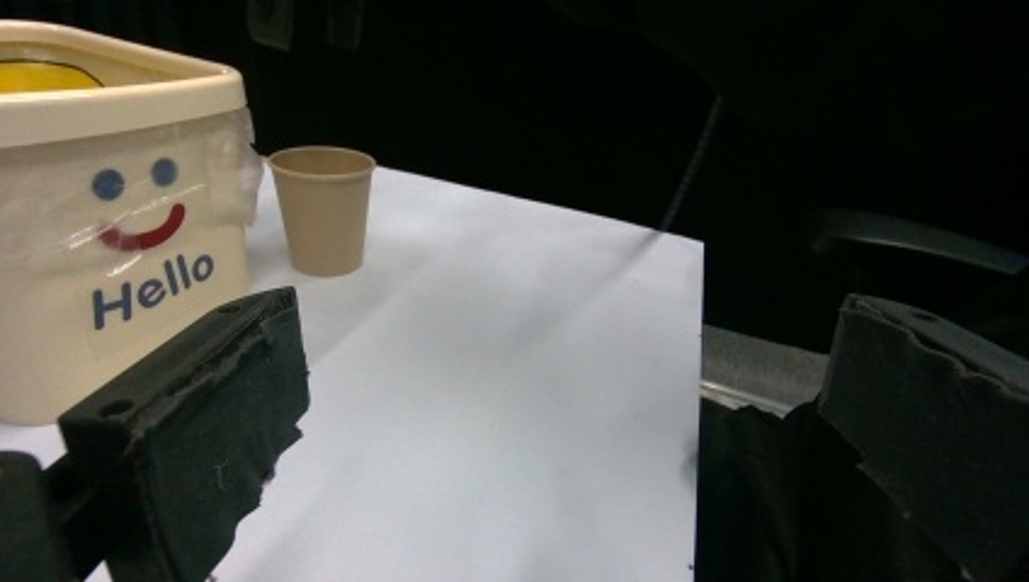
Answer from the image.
- For a two-finger grasp, how wide is the cup? I need it in mm.
- The cup is roughly 58 millimeters across.
- how long the cup is? I need it in mm.
- The actual length of the cup is close to 102 millimeters.
